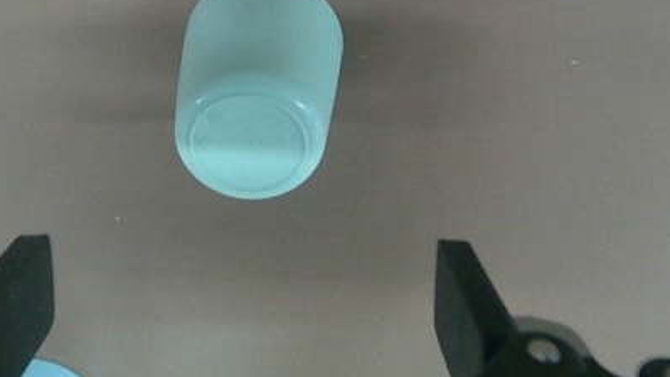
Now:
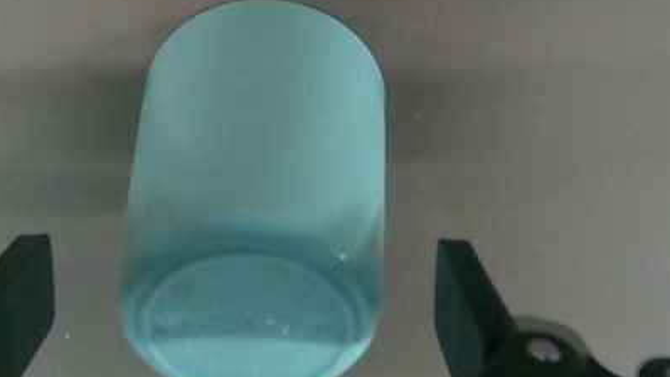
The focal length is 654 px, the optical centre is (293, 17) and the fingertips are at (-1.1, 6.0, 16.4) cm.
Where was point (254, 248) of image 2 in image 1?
[255, 92]
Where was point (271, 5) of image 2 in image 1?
out of view
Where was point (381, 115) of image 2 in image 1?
[339, 49]
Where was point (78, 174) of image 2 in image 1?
[136, 88]
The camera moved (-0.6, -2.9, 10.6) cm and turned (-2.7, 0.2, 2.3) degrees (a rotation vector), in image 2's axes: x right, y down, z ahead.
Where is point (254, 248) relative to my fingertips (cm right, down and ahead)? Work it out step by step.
Match in image 1: (255, 92)
Lens distortion: small
With the camera's turn undone = (255, 92) rotated by (2.7, -0.2, -2.3) degrees = (255, 62)
Parallax in y = 62 − 248 = -186 px
Pixels from centre = 62 − 17 = 45 px
Depth = (focal length × move down − pixels from centre × move ahead) / parallax = (654 × (-2.9) − 45 × 10.6) / (-186) = (-1896.6 − 477) / (-186) = -2373.6 / (-186) = 12.8 cm
Right of the camera = (x − centre x) × depth / focal length = (254 − 293) × 12.8 / 654 = -0.8 cm
Down from the camera = (y − centre y) × depth / focal length = (248 − 17) × 12.8 / 654 = 4.5 cm
Offset = (right, down, depth) − fingertips = (-0.8, 4.5, 12.8) − (-1.1, 6.0, 16.4) = (0.3, -1.5, -3.6) cm
If I closed now, would that point be between the fingertips? no
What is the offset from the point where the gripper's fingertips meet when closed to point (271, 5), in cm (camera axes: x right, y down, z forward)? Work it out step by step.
Match in image 1: out of view, so can't triangulate
Depth by eye ≈ 19.3 cm
Right of the camera = (x − centre x) × depth / focal length = (271 − 293) × 19.3 / 654 = -0.6 cm
Down from the camera = (y − centre y) × depth / focal length = (5 − 17) × 19.3 / 654 = -0.4 cm
Offset = (right, down, depth) − fingertips = (-0.6, -0.4, 19.3) − (-1.1, 6.0, 16.4) = (0.5, -6.4, 2.9) cm
If I closed now, would that point be between the fingertips? no
